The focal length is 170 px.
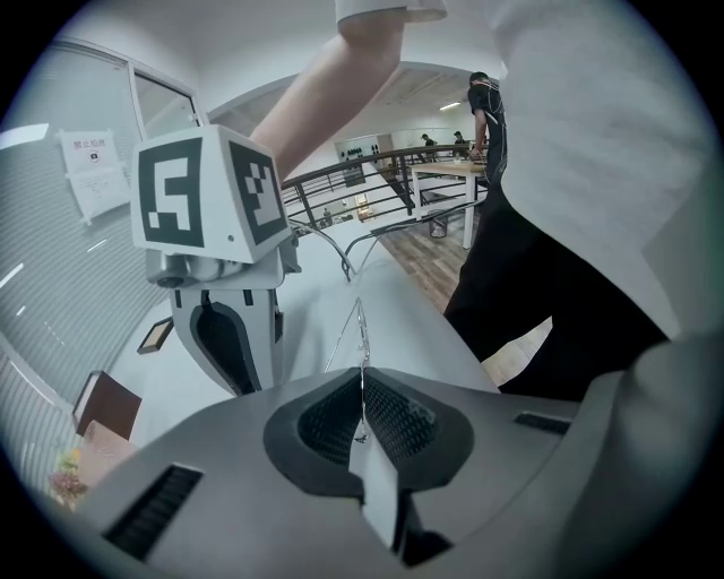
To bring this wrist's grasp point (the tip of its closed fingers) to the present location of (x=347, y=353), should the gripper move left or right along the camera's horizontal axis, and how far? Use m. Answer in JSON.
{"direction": "left", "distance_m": 0.022}

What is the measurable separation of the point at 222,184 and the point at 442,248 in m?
1.871

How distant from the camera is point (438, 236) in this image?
1.837 meters

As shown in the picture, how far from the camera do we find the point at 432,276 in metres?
1.383

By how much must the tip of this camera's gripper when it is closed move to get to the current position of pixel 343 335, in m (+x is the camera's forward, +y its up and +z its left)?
(0.087, -0.006, 0.028)

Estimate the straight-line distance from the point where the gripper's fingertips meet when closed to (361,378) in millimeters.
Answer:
33

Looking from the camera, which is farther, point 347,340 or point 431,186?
point 431,186

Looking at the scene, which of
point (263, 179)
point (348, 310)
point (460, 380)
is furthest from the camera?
point (348, 310)

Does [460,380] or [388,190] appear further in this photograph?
[388,190]

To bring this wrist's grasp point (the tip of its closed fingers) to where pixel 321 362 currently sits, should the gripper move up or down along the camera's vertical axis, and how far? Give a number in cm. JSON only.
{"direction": "down", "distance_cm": 3.2}

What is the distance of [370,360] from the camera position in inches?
6.48

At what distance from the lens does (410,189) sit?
228.6 centimetres

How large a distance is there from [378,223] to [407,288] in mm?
2270

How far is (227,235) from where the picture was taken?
0.082 m

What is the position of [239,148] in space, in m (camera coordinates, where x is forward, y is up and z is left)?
(0.077, 0.087, 0.077)

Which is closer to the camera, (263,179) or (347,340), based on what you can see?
(263,179)

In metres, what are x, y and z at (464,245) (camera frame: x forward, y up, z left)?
(1.560, 0.401, -1.059)

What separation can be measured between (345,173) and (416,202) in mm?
1381

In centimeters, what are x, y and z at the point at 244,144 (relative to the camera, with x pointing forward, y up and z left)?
(8.3, 9.7, 8.0)

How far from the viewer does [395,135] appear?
374.4 centimetres

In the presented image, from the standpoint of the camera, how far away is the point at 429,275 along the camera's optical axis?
1.407 meters

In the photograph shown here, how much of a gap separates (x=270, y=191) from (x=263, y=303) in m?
0.086

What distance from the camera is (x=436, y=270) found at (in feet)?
4.673

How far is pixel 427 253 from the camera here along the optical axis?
5.420 ft

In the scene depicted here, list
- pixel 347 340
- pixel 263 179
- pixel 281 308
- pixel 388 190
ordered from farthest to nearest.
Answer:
1. pixel 388 190
2. pixel 281 308
3. pixel 347 340
4. pixel 263 179

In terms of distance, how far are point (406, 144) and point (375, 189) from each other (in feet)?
9.077

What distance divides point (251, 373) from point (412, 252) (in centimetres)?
178.2
